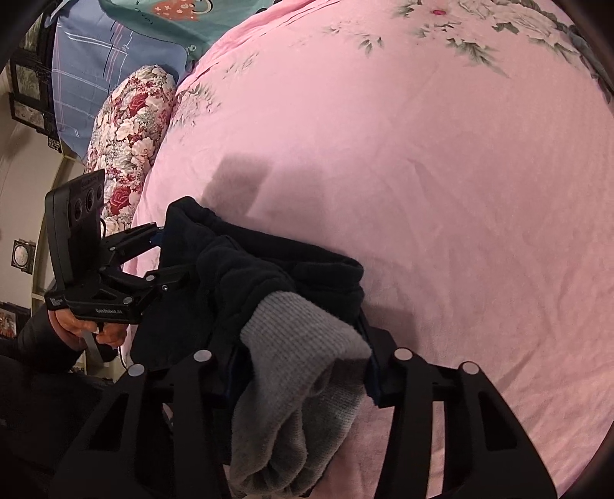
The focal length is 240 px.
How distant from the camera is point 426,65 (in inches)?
5.08

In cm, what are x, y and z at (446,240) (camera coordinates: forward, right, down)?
(10.9, 7.6, -0.5)

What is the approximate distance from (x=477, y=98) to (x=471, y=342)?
156 millimetres

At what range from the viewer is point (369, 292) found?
0.422 feet

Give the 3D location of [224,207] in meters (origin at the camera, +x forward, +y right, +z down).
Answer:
(0.234, -0.083, -0.045)

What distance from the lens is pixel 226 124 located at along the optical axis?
28.4 centimetres

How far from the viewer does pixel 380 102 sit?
0.492ft

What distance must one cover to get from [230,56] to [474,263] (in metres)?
0.55

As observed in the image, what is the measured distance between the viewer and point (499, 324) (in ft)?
0.27

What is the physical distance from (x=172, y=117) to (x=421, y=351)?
0.73 m

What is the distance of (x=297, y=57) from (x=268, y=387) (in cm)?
33.2

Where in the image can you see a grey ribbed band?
[299, 365]

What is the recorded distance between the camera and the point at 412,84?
0.14 meters

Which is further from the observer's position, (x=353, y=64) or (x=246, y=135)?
(x=246, y=135)

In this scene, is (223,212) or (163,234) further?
(223,212)

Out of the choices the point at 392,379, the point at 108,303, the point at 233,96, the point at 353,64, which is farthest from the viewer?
the point at 233,96

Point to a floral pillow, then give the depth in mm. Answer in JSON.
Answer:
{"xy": [127, 134], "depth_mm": 439}

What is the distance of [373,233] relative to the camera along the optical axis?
0.14 meters

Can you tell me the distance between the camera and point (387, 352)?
0.268 feet
